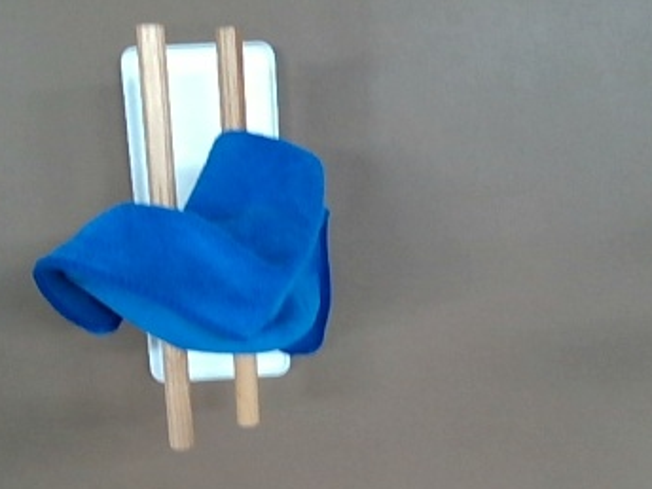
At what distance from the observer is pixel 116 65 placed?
0.52 meters

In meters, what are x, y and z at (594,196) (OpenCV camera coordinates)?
(0.201, -0.035, 0.572)

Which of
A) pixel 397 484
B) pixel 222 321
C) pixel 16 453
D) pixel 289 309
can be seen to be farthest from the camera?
pixel 397 484

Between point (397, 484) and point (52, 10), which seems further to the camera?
point (397, 484)

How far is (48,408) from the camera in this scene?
21.46 inches

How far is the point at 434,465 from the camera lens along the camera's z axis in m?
0.59

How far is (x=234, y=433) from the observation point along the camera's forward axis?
0.57m

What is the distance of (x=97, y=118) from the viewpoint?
1.707 feet

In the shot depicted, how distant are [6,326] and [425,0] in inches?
15.09

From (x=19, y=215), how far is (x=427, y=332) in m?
0.32

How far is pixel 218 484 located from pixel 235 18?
35.2 centimetres

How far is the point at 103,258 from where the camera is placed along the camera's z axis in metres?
0.34

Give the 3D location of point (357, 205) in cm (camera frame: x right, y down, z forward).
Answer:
(2.2, -2.8, 55.2)

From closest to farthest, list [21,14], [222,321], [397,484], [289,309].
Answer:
1. [222,321]
2. [289,309]
3. [21,14]
4. [397,484]

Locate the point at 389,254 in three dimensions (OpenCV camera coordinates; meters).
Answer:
(0.047, 0.009, 0.560)

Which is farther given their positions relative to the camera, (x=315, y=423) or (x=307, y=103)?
(x=315, y=423)

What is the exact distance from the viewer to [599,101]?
562 mm

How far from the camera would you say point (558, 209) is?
570 mm

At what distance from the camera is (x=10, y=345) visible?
1.754 ft

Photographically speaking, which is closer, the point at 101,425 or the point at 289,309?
the point at 289,309

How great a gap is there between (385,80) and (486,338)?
210 millimetres

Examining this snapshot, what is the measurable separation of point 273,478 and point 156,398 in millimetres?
115

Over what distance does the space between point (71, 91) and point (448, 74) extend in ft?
0.87
